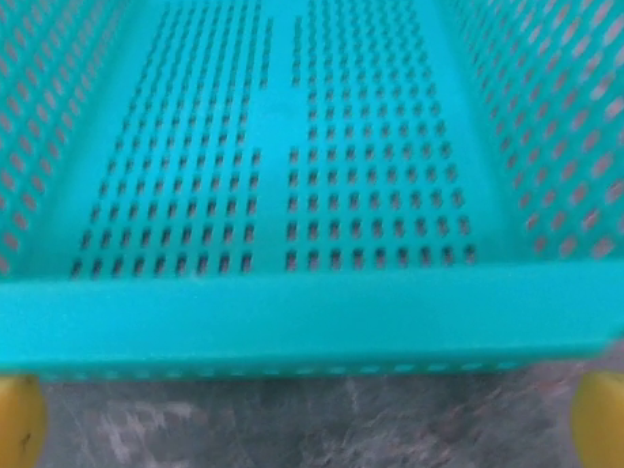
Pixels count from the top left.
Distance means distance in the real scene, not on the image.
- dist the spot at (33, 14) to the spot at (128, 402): 17.9 centimetres
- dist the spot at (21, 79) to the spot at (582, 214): 22.8 centimetres
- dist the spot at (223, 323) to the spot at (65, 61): 22.4 centimetres
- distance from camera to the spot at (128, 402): 18.8 centimetres
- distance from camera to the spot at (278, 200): 23.7 centimetres
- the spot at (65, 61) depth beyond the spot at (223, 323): 16.9 centimetres
